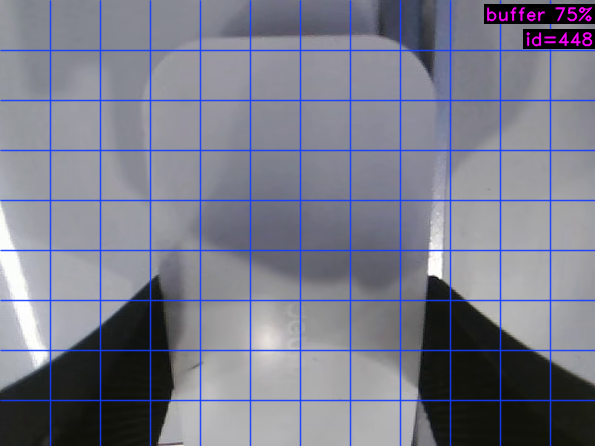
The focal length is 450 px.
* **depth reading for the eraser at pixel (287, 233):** 0.099 m.
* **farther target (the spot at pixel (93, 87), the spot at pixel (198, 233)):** The spot at pixel (93, 87).
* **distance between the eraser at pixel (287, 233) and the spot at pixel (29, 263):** 0.093 m.
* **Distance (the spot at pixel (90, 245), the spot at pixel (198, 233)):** 0.060 m.
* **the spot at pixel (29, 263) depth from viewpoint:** 0.142 m.
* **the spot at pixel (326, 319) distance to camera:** 0.105 m.
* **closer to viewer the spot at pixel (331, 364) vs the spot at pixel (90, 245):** The spot at pixel (331, 364).
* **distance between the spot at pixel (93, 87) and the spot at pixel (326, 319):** 0.087 m.
